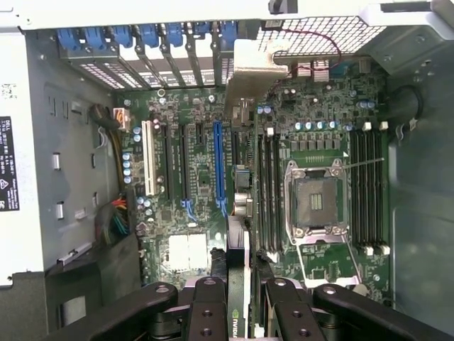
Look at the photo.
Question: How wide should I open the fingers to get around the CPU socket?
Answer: 0.076 meters

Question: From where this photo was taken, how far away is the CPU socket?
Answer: 0.337 meters

